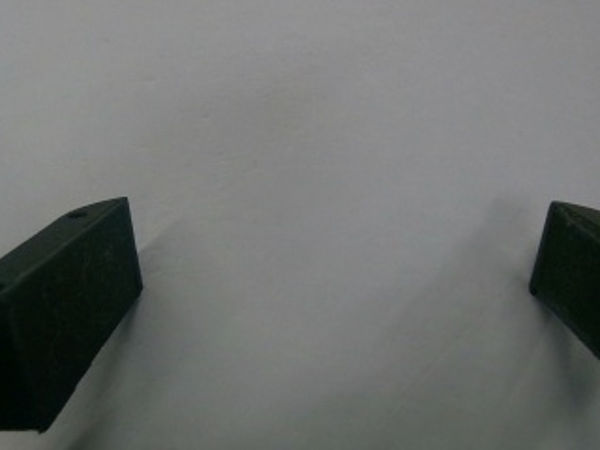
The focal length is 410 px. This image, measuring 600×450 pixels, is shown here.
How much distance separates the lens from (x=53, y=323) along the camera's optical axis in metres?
0.063

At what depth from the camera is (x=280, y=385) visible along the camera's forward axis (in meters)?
0.089

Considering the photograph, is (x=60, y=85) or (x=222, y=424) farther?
(x=60, y=85)

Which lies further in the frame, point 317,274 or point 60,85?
point 60,85

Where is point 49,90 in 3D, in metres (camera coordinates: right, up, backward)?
(-0.075, 0.040, -0.122)

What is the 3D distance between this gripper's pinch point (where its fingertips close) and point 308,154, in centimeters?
2.4

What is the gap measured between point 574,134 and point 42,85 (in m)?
0.160

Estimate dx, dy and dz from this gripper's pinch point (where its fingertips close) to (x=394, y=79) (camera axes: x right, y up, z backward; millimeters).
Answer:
(17, 47, -14)

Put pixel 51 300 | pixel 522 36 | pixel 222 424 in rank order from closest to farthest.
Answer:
pixel 51 300 < pixel 222 424 < pixel 522 36

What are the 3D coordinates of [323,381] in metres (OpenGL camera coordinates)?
(0.005, -0.035, -0.090)

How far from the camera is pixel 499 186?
0.362 ft

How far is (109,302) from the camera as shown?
0.077m

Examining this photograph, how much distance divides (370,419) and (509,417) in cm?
3.0

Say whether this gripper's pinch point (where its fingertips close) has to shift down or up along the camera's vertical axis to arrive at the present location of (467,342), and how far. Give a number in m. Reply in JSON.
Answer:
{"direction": "down", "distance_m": 0.025}

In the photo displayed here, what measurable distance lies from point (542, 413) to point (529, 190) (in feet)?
0.186

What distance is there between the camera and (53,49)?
12.9 cm

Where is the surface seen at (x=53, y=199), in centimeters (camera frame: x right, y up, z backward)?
(-6.5, 0.7, -10.8)

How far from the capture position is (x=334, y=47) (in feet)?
0.426

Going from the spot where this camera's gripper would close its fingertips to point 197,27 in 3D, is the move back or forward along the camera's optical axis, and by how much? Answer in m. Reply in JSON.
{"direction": "forward", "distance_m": 0.022}

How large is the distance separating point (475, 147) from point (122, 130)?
10.1 centimetres

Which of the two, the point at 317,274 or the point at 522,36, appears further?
the point at 522,36

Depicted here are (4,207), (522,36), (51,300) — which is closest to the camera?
(51,300)

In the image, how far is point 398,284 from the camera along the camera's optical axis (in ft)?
0.324

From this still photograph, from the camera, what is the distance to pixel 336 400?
0.088 metres

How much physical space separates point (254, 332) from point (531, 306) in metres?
0.067

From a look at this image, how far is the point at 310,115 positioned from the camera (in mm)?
119

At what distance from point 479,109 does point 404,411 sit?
0.088 metres
